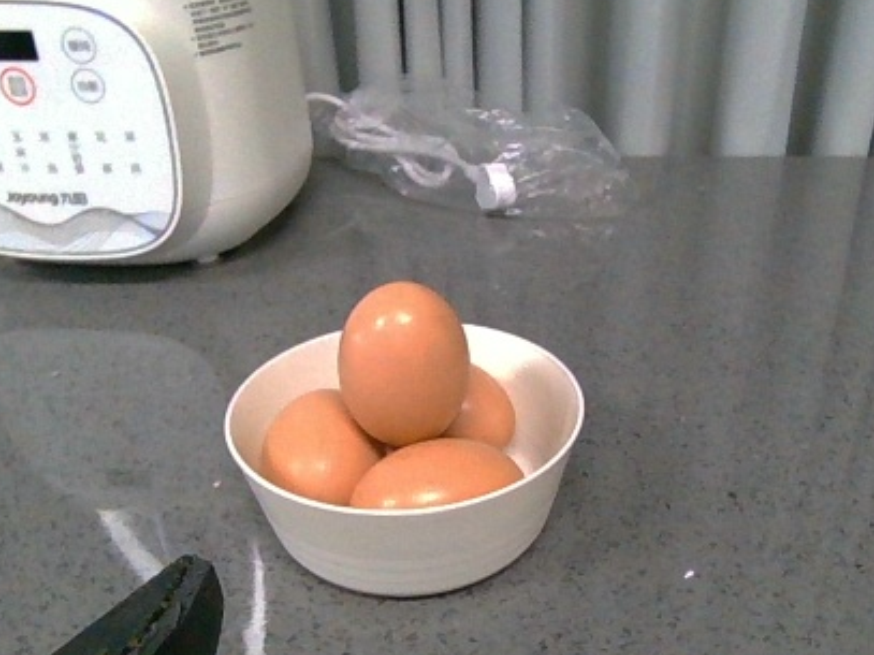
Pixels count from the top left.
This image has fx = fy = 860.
whats the distance to the round white bowl near x=419, y=540 from the gripper fingers
Give it in metres.
=> About 0.150 m.
